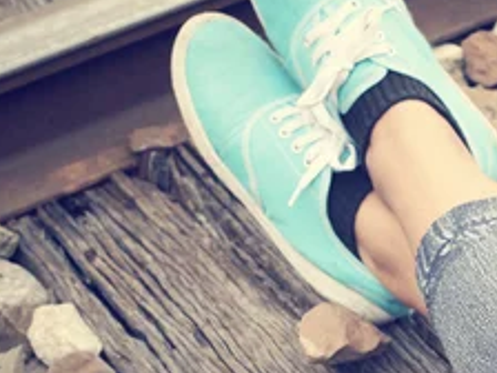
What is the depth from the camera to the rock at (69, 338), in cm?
244.9
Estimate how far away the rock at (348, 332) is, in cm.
235.9
